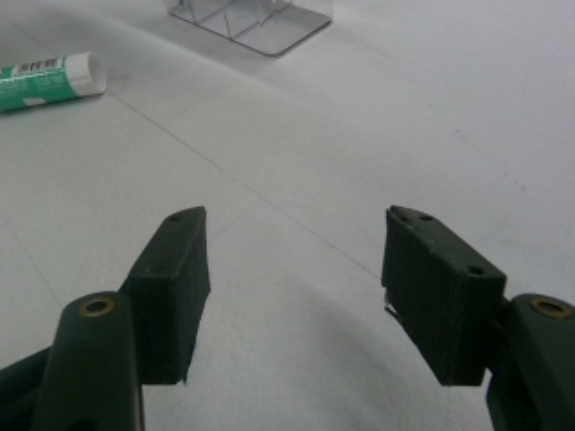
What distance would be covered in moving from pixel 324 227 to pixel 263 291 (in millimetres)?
38

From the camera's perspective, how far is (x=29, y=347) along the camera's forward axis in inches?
5.63

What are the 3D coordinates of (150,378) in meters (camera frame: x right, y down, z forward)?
(-0.027, 0.032, 0.075)

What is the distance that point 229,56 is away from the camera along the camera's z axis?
0.832 feet

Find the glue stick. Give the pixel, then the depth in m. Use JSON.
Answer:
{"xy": [20, 85], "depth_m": 0.228}

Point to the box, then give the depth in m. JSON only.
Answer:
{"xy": [259, 24], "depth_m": 0.273}

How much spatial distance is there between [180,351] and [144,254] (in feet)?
0.068

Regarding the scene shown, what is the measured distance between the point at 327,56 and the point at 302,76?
0.079 feet

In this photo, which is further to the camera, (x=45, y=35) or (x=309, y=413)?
(x=45, y=35)

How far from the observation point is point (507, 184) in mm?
168

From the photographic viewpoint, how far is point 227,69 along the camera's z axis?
24.4cm

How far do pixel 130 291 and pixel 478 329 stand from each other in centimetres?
6.3

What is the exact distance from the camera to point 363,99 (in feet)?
0.693

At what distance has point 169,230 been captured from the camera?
0.293 ft

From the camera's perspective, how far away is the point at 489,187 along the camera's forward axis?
168 mm

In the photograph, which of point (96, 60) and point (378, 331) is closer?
point (378, 331)

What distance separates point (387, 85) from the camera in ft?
0.710

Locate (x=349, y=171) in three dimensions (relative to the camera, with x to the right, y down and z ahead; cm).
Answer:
(2.8, -2.0, 18.1)

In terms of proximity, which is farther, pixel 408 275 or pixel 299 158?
pixel 299 158
